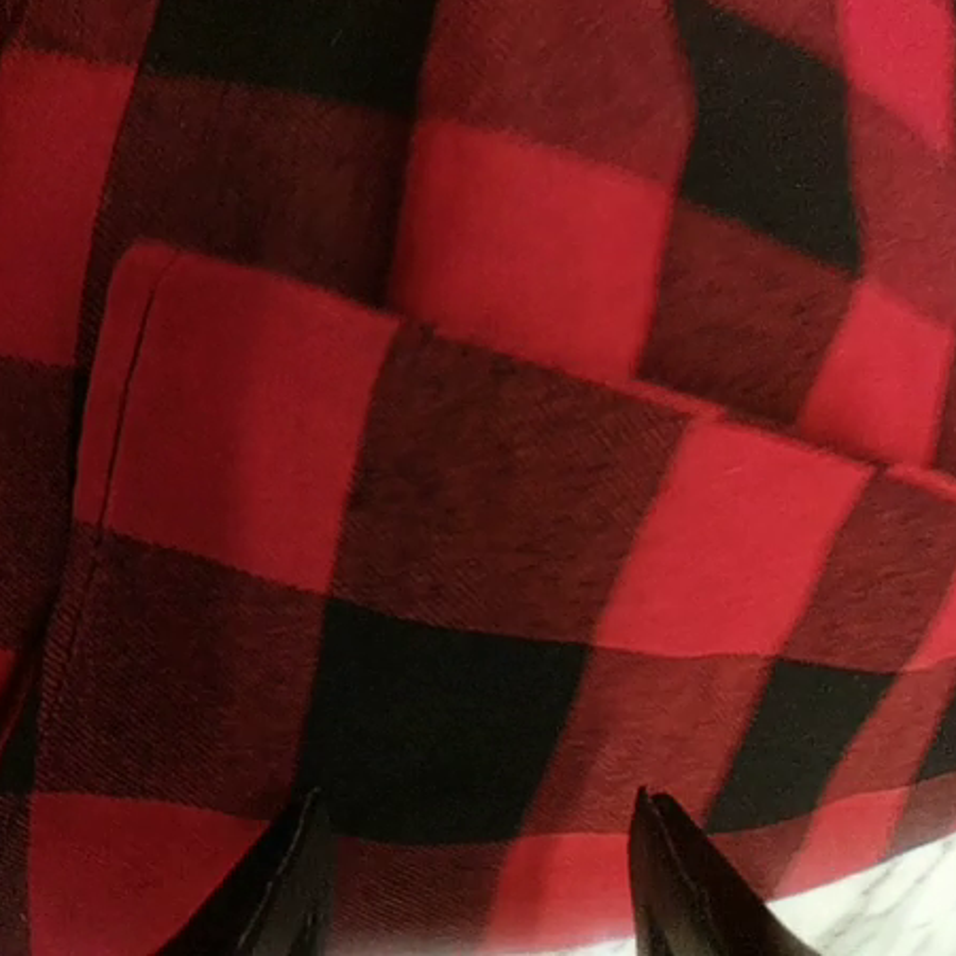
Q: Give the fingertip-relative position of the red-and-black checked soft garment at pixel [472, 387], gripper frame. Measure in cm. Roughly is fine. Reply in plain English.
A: 0 centimeters left, 6 centimeters up and 3 centimeters forward to get there.
